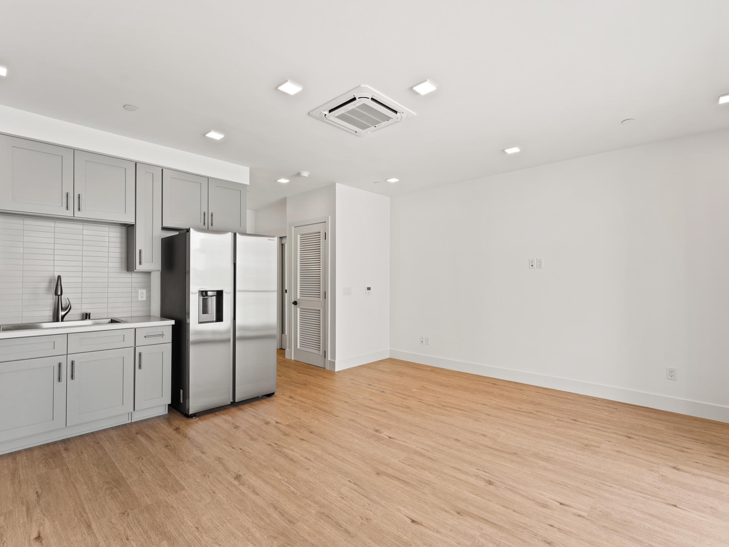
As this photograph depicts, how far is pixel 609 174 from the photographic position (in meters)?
3.99

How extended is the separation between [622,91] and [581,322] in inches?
99.2

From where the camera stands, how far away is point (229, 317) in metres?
3.90

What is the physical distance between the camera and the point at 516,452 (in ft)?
9.17

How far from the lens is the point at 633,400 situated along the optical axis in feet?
12.4

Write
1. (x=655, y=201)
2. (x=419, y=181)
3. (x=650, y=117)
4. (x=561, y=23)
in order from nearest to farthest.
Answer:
(x=561, y=23), (x=650, y=117), (x=655, y=201), (x=419, y=181)

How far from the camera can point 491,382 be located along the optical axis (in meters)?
4.74

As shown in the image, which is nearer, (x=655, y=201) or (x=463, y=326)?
(x=655, y=201)

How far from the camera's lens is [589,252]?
13.6 feet

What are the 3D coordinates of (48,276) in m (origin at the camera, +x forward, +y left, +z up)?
(3.55, 2.93, -0.03)

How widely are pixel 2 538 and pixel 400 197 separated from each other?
5.52m

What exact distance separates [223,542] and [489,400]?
2971mm

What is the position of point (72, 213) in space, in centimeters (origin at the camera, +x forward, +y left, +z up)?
(342, 260, 54)

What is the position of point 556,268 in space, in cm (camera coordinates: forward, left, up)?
(440, -234, 6)

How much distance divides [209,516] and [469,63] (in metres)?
3.15

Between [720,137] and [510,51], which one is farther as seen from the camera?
[720,137]

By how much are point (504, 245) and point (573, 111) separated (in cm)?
209

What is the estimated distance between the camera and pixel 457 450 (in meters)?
2.86

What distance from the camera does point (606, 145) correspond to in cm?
381

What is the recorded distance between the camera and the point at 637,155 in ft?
12.5

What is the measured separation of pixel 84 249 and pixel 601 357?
5.54 meters

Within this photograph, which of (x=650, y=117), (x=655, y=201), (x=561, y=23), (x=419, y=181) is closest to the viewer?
(x=561, y=23)

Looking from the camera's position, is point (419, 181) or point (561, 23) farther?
point (419, 181)
